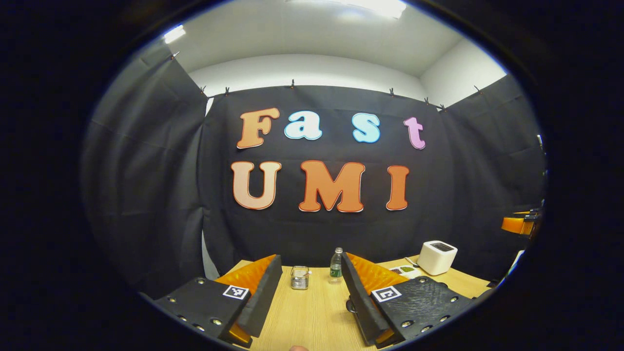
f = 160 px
> how much further back is the spot at pixel (327, 87) compared to the spot at pixel (420, 182)
Roughly is fine.
0.16 metres
> how much further back is the spot at pixel (248, 202) compared to the spot at pixel (409, 270)
Roughly is fine.
0.35 metres
> is the spot at pixel (325, 250) closer than 1 metre to the camera
Yes or no?
Yes
